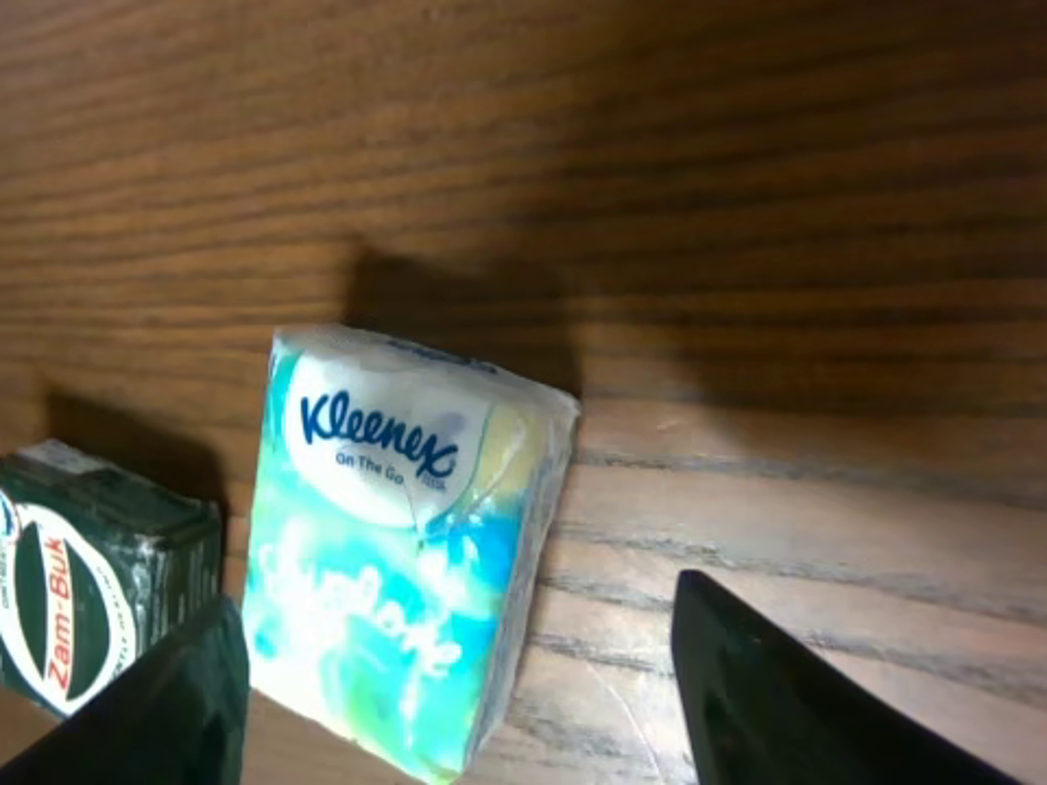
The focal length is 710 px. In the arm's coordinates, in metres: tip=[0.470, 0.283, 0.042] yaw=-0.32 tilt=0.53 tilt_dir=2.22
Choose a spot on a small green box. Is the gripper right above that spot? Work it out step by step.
Small green box: pixel (101, 548)
Where the gripper would land: (500, 588)
Offset right in the image ≈ -0.096 m
Offset up in the image ≈ -0.010 m, after correcting for the viewing angle (in raw pixels, the point is above the landing spot)
Image right, in the arm's axes = (cos(yaw), sin(yaw)) = (cos(-0.32), sin(-0.32)) = (0.949, -0.315)
Image up, in the arm's axes = (-sin(yaw), cos(yaw)) = (0.315, 0.949)
Move = offset right · image right + offset up · image up = -0.096 · (0.949, -0.315) + (-0.010) · (0.315, 0.949) = (-0.094, 0.021) m
New position = tip + move = (0.470, 0.283) + (-0.094, 0.021) = (0.376, 0.304) m
Length of the move = √((-0.094)² + 0.021²) = 0.096 m
Lined up (within 0.02 m)? 0.096 ≥ 0.02, so no
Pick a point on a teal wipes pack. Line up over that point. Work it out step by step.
Teal wipes pack: pixel (415, 448)
Where the gripper would land: (500, 588)
Offset right in the image ≈ -0.013 m
Offset up in the image ≈ 0.023 m
Image right, in the arm's axes = (cos(yaw), sin(yaw)) = (cos(-0.32), sin(-0.32)) = (0.949, -0.315)
Image up, in the arm's axes = (-sin(yaw), cos(yaw)) = (0.315, 0.949)
Move = offset right · image right + offset up · image up = -0.013 · (0.949, -0.315) + 0.023 · (0.315, 0.949) = (-0.005, 0.026) m
New position = tip + move = (0.470, 0.283) + (-0.005, 0.026) = (0.465, 0.309) m
Length of the move = √((-0.005)² + 0.026²) = 0.026 m
Lined up before moving (within 0.02 m)? 0.026 ≥ 0.02, so no
